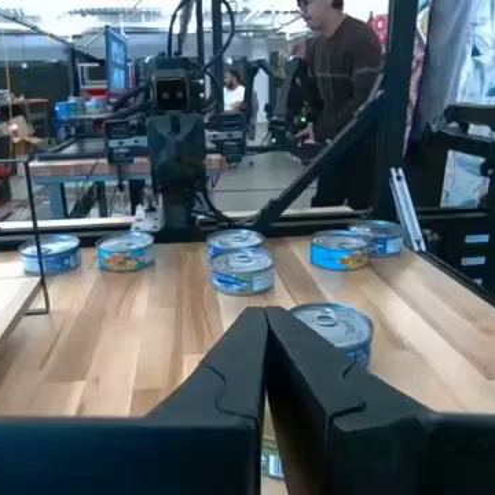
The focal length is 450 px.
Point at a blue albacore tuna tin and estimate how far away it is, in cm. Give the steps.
Location: (124, 249)
Opposite edges: (98, 251), (153, 251)
Size in pixels = 153 - 98 = 55 px
Actual size ≈ 7.9 cm
Distance from the camera = focal length · actual size / size in pixels = 450 · 7.9 / 55 = 64.6 cm
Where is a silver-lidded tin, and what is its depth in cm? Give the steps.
Location: (241, 267)
Opposite edges: (211, 271), (272, 271)
Size in pixels = 272 - 211 = 61 px
Actual size ≈ 7.9 cm
Distance from the camera = focal length · actual size / size in pixels = 450 · 7.9 / 61 = 58.3 cm
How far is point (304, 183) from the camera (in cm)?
77.6
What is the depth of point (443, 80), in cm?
316.5
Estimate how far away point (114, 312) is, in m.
0.52
